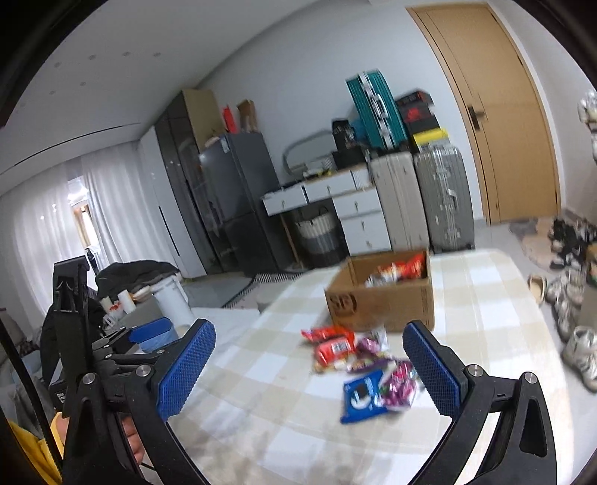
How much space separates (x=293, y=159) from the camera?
220.0 cm

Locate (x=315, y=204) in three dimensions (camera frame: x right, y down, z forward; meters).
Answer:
(0.055, -0.493, 2.025)

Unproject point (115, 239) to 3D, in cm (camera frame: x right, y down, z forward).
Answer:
(-284.8, -29.2, 247.1)

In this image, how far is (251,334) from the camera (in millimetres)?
602

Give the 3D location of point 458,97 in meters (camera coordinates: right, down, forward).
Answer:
(1.312, -1.424, 1.324)

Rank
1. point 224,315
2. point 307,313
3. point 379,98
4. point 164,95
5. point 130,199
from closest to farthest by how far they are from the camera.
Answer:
point 307,313 → point 224,315 → point 379,98 → point 164,95 → point 130,199

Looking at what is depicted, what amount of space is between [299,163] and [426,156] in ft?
4.26

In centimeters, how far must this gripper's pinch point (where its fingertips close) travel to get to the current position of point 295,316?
51.1

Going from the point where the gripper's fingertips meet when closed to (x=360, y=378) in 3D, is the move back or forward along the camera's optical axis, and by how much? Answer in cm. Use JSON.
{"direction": "forward", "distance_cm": 20.5}

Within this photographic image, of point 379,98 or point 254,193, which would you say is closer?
point 379,98

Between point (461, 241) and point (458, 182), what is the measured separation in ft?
1.42

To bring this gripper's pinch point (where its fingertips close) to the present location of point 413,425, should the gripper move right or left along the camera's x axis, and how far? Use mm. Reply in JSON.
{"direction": "right", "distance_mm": 145}

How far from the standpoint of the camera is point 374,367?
350mm

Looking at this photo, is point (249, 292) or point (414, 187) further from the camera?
point (249, 292)

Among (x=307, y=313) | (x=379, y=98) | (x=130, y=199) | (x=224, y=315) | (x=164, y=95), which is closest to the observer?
(x=307, y=313)

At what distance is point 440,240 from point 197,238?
2.82 meters

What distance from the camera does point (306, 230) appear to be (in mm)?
2007

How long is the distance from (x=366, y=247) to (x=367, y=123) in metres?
0.99

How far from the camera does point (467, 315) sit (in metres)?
0.38

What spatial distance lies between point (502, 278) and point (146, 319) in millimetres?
1603

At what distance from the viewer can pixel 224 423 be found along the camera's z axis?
0.33 meters

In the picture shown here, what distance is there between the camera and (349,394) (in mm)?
313

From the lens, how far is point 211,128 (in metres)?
2.23

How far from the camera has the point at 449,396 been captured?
0.06 metres

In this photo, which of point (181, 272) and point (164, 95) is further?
point (181, 272)

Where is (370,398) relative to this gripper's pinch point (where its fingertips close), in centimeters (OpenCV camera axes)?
(9.1, 17.2, 16.0)

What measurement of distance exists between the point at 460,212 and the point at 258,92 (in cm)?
233.9
